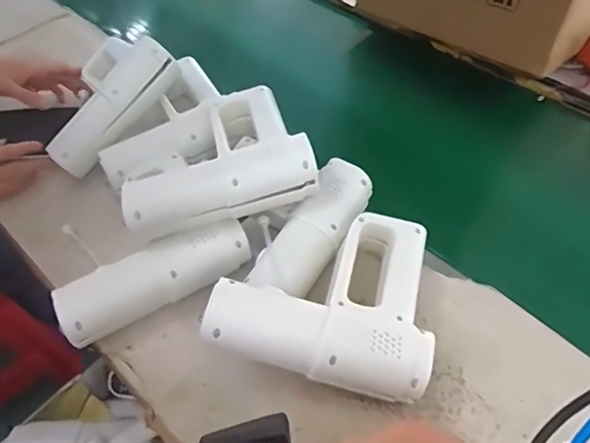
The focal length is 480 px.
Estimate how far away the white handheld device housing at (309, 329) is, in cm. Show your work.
Edges: (199, 334), (433, 334)
Physical size ≈ 23.8 cm
Size in the image = 433 - 199 = 234 px
Depth = focal length * physical size / size in the image = 480 * 23.8 / 234 = 48.8 cm
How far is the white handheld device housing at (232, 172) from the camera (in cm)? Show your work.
Edges: (121, 193), (309, 140)
Physical size ≈ 23.4 cm
Size in the image = sqrt((309 - 121)^2 + (193 - 140)^2) = 195 px
Depth = focal length * physical size / size in the image = 480 * 23.4 / 195 = 57.6 cm
